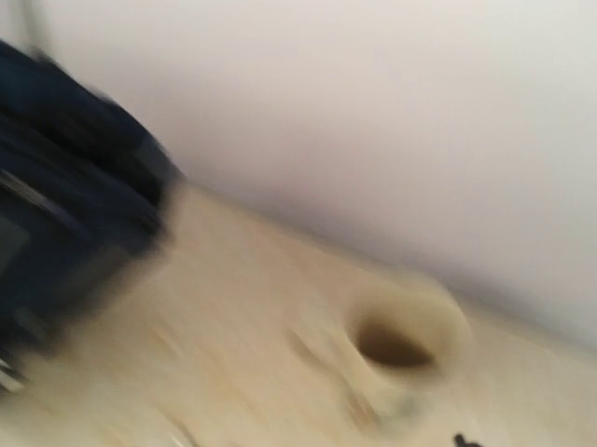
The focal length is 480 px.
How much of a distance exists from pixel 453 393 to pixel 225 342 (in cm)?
23.1

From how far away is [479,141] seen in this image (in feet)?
1.44

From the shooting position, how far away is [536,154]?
1.363 ft

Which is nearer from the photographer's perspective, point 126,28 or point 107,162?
point 107,162

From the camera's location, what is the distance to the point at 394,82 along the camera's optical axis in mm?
451

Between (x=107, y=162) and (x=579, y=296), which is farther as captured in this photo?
(x=579, y=296)

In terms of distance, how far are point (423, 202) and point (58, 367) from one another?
426 mm

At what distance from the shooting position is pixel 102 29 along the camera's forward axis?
62.0 cm

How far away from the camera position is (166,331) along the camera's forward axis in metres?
0.48

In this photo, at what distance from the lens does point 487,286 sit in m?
0.54

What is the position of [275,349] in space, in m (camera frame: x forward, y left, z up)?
(0.466, 0.018, -0.126)

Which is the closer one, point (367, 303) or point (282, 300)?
point (367, 303)

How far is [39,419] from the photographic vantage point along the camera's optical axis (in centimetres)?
40.0

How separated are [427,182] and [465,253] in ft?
0.33

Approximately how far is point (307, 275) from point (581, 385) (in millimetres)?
320

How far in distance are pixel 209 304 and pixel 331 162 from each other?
214 mm

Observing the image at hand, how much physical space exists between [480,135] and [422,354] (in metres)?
0.21

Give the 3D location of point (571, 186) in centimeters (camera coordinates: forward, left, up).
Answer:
(41.5, -26.5, 3.6)

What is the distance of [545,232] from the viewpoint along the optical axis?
459mm

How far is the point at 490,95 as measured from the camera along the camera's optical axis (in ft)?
1.34

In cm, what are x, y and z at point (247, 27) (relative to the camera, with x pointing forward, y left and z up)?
(49.8, 5.1, 21.6)
